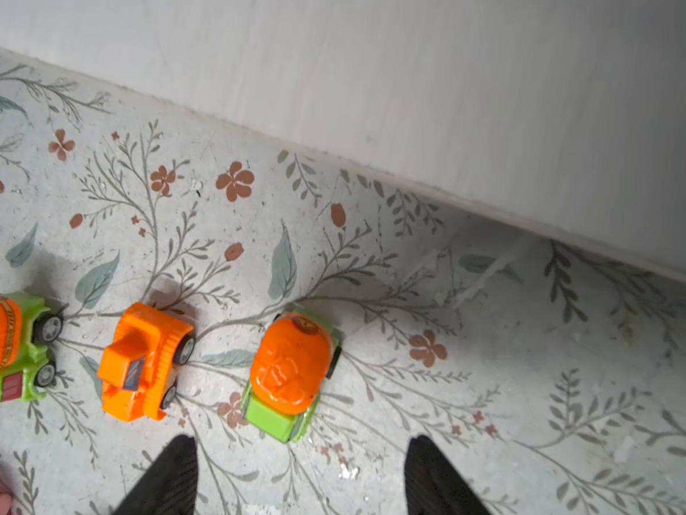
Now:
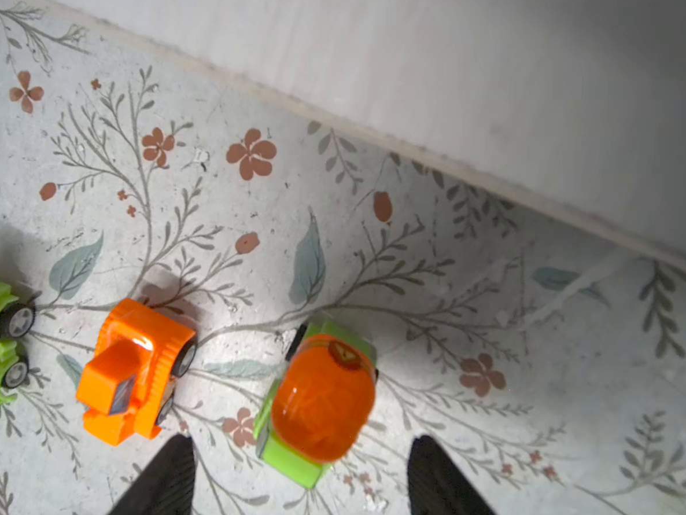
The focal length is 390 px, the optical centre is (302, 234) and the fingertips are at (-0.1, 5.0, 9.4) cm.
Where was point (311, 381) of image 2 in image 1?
[278, 345]
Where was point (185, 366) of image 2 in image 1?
[185, 357]
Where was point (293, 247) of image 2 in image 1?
[270, 252]
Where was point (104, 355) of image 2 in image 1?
[119, 342]
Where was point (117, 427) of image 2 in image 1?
[129, 404]
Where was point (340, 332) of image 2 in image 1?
[308, 316]
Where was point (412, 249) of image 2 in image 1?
[363, 247]
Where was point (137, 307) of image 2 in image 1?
[146, 308]
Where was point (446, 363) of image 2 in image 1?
[397, 340]
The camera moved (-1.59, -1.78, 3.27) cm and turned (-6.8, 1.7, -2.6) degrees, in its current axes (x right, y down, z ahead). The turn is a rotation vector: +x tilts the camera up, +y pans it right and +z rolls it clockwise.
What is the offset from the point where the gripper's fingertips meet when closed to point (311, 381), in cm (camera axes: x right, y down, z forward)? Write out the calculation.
Match in image 1: (278, 345)
Lens distortion: small
With the camera's turn undone = (278, 345) rotated by (6.8, -1.7, 2.6) degrees = (263, 295)
Shift in y = 295 - 381 = -86 px
Pixels from centre = 295 - 234 = 61 px
Depth = (focal length × move down - pixels from centre × move ahead) / shift = (390 × (-1.78) - 61 × 3.27) / (-86) = (-694.2 - 199.47) / (-86) = -893.67 / (-86) = 10.4 cm
Right of the camera ≈ 0.2 cm
Down from the camera ≈ 3.7 cm
From the fingertips = (right, down, depth) - fingertips = (0.2, 3.7, 10.4) - (-0.1, 5.0, 9.4) = (0.3, -1.3, 1.0) cm
Between the fingers? maybe
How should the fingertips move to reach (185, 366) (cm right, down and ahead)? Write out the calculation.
Match in image 1: (185, 357)
Lens distortion: small
With the camera's turn undone = (185, 357) rotated by (6.8, -1.7, 2.6) degrees = (172, 303)
Shift in y = 303 - 366 = -63 px
Pixels from centre = 303 - 234 = 69 px
Depth = (focal length × move down - pixels from centre × move ahead) / shift = (390 × (-1.78) - 69 × 3.27) / (-63) = (-694.2 - 225.63) / (-63) = -919.83 / (-63) = 14.6 cm
Right of the camera ≈ -4.4 cm
Down from the camera ≈ 4.6 cm
From the fingertips = (right, down, depth) - fingertips = (-4.4, 4.6, 14.6) - (-0.1, 5.0, 9.4) = (-4.3, -0.4, 5.2) cm
Between the fingers? no
